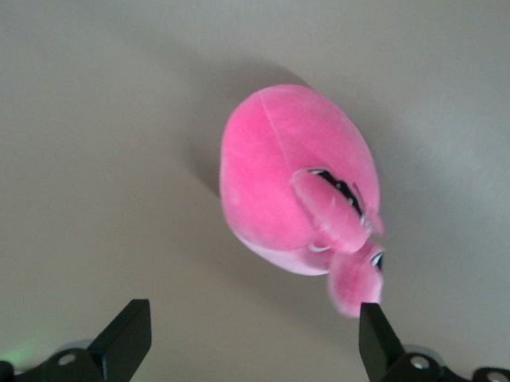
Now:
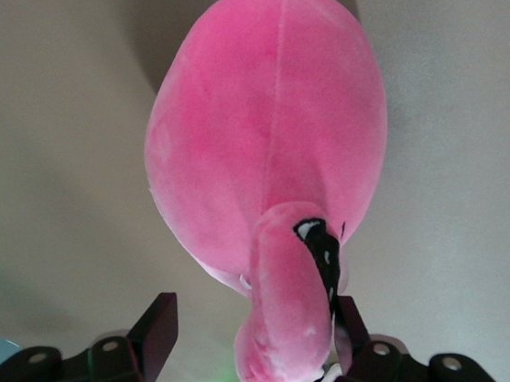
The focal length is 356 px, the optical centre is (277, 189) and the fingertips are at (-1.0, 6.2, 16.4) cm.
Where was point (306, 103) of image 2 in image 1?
[293, 130]
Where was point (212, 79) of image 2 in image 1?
[243, 145]
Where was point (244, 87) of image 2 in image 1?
[259, 139]
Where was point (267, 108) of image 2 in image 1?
[275, 141]
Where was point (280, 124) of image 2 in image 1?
[284, 144]
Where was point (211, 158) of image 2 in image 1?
[260, 182]
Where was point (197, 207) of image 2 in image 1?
[265, 213]
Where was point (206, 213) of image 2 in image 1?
[271, 213]
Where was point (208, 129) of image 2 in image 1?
[252, 169]
